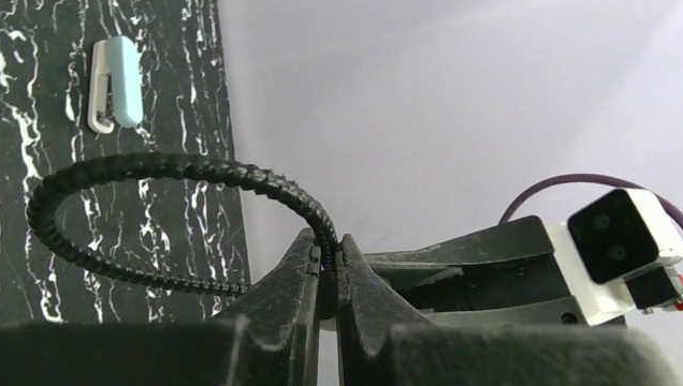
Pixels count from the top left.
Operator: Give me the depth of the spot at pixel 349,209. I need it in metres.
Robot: Around 0.782 metres
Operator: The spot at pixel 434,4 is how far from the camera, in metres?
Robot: Around 0.742 metres
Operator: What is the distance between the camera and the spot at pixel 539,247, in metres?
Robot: Around 0.242 metres
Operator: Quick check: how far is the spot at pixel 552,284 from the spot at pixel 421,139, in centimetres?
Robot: Around 52.5 centimetres
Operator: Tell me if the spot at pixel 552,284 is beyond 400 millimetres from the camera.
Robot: No
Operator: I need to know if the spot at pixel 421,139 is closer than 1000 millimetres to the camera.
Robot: Yes
